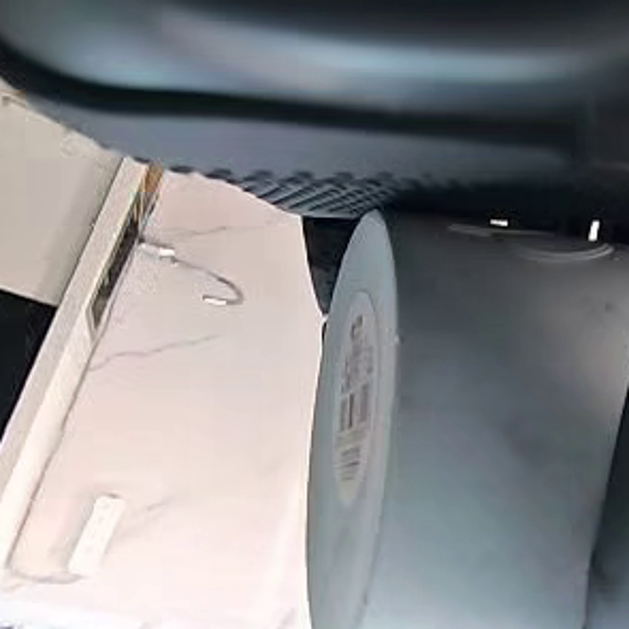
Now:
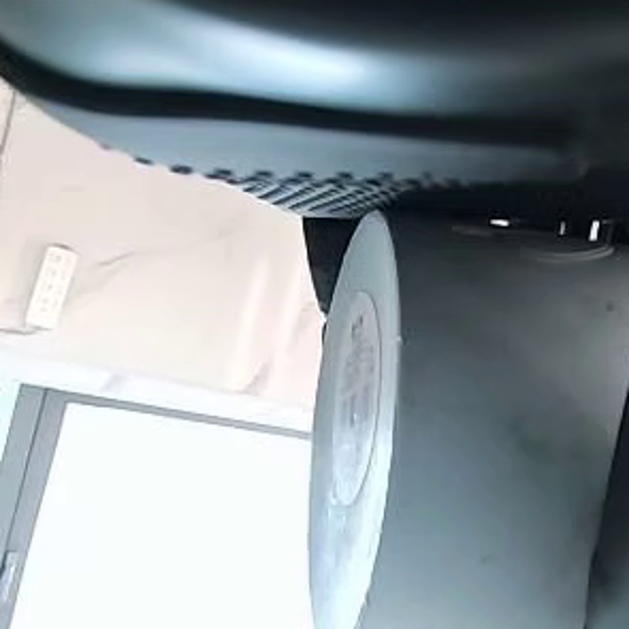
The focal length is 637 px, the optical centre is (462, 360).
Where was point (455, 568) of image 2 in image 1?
moved
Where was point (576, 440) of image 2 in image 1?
moved
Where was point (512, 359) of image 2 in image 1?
moved
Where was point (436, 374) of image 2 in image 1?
moved
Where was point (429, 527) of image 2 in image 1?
moved
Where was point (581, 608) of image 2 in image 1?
moved
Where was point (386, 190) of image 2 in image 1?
on the gripper
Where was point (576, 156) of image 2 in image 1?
on the gripper
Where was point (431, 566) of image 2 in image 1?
moved
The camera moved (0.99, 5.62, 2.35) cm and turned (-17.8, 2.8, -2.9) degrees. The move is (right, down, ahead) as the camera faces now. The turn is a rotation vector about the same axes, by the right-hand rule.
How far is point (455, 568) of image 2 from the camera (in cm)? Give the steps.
In image 1: it moved, so can't triangulate
Depth ≈ 7.0 cm
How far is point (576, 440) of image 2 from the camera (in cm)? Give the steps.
In image 1: it moved, so can't triangulate
Depth ≈ 7.0 cm
